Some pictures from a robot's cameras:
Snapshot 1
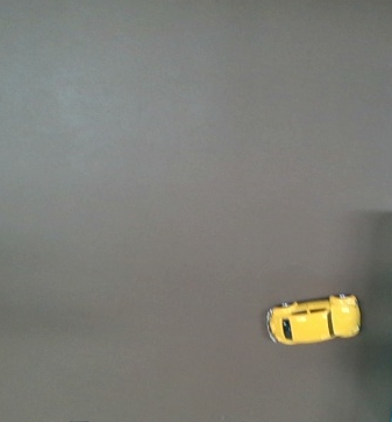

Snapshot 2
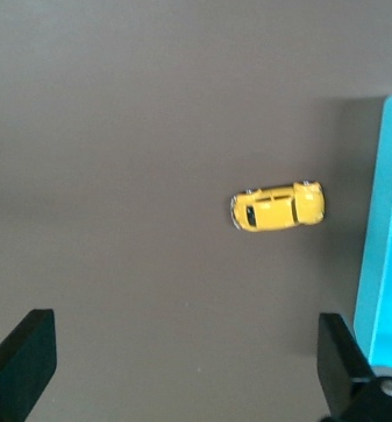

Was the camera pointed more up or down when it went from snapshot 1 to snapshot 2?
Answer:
Down
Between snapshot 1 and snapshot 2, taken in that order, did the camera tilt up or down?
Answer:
Down
